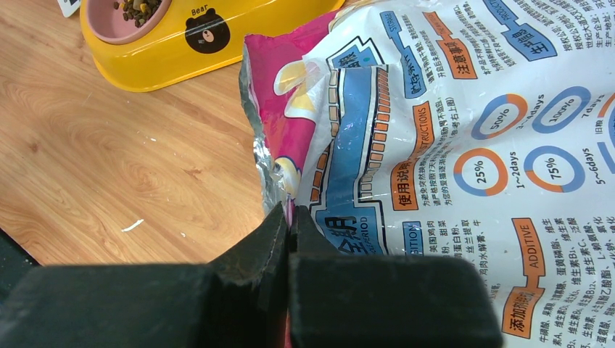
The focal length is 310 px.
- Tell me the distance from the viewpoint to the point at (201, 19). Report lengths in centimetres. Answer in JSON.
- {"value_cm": 33.9}
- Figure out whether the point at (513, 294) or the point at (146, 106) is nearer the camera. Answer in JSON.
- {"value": "point at (513, 294)"}
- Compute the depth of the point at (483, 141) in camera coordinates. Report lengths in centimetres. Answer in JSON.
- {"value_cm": 16.1}
